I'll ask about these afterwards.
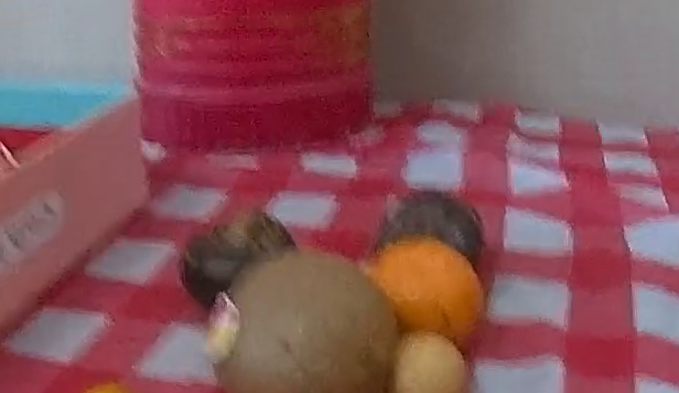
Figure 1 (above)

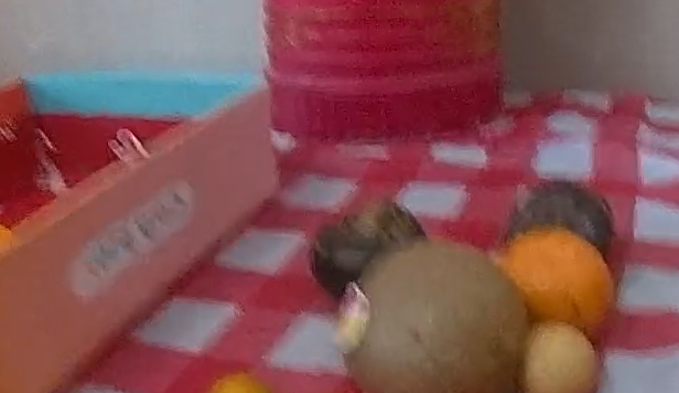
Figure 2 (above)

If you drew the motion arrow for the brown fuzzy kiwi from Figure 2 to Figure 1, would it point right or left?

Left.

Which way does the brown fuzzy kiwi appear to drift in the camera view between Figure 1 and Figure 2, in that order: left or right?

Right.

